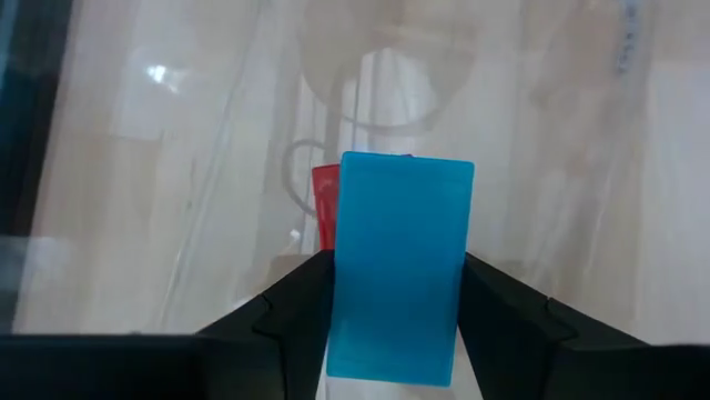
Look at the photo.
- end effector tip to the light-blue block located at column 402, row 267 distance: 14 millimeters.
